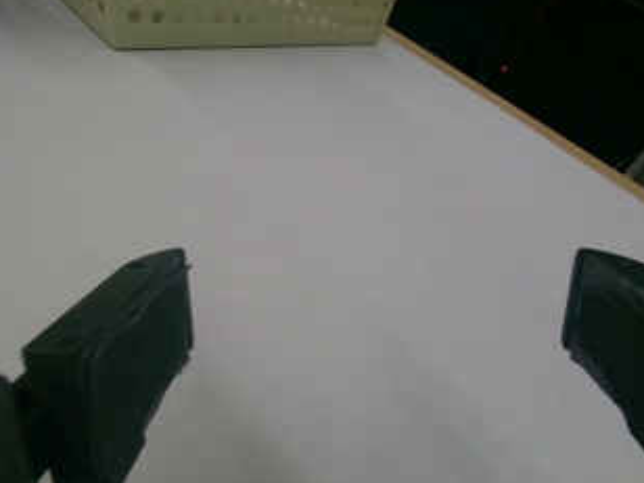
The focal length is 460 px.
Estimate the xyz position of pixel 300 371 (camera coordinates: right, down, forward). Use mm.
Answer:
(-8, 45, 160)

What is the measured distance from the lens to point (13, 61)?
0.25 meters

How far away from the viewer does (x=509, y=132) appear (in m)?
0.39

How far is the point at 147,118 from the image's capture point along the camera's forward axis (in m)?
0.25

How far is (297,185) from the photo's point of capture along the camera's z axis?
0.24 meters

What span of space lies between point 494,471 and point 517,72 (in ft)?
6.49

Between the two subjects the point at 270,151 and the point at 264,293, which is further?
the point at 270,151

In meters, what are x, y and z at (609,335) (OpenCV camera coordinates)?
(0.054, 0.018, 0.083)

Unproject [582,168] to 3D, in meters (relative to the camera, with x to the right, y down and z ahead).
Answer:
(0.220, -0.062, 0.374)

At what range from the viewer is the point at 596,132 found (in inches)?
61.70

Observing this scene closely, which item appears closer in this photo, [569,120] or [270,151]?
[270,151]

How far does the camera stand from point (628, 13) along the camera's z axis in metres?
0.91

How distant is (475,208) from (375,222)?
8.0 centimetres

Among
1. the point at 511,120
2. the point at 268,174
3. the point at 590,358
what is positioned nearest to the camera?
the point at 590,358

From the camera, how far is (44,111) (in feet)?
0.75

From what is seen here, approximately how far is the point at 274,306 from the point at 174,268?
3.60 inches

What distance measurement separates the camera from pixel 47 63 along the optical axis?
0.855ft

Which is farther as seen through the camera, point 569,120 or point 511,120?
point 569,120

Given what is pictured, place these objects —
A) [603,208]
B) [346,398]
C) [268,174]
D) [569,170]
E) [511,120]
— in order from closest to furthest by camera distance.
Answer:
[346,398]
[268,174]
[603,208]
[569,170]
[511,120]

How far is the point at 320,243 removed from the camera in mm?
213

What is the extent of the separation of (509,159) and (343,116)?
13.4 cm

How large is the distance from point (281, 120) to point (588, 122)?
5.470 ft

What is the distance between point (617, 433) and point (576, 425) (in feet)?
0.07
